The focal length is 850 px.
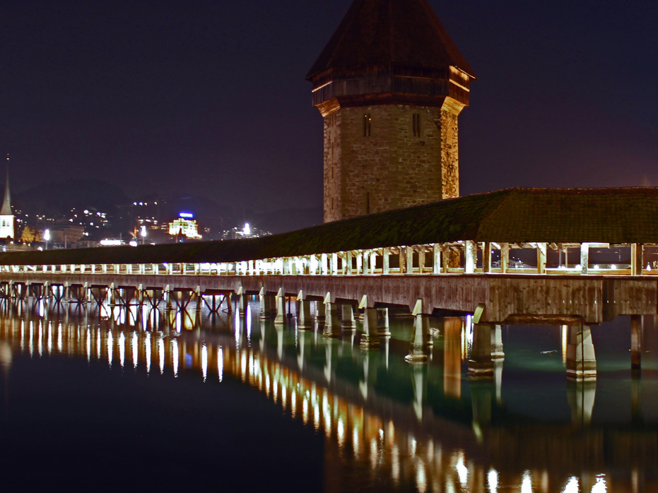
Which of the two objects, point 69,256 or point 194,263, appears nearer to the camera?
point 194,263

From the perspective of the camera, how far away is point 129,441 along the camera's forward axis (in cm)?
1937

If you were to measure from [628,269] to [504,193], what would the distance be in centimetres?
494

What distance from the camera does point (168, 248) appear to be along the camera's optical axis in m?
64.2

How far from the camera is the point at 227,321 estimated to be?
53.4 meters

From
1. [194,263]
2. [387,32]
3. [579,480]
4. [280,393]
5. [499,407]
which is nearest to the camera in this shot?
[579,480]

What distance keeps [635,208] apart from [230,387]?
42.3 feet

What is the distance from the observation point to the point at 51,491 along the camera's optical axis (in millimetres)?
15228

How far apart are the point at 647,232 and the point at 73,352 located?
24802 mm

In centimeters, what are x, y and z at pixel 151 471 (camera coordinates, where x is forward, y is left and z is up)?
(1650, 332, -424)

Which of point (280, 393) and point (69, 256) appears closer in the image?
point (280, 393)

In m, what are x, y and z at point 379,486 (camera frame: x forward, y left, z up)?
(14.52, -0.87, -4.08)

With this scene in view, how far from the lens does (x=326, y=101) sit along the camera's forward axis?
46.3 m

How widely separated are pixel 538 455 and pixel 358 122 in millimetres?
30635

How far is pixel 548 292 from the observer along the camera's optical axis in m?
21.0

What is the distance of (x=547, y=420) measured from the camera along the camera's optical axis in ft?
62.0

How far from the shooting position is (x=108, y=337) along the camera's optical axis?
42.7m

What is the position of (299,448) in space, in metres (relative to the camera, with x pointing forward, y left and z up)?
(17.81, 0.60, -4.16)

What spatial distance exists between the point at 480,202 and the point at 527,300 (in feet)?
11.5

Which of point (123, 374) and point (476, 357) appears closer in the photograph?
point (476, 357)

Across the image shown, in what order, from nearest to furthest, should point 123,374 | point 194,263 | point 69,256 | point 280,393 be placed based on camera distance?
point 280,393 < point 123,374 < point 194,263 < point 69,256

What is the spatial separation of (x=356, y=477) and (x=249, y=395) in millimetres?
9594

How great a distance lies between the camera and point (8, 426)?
70.4 feet
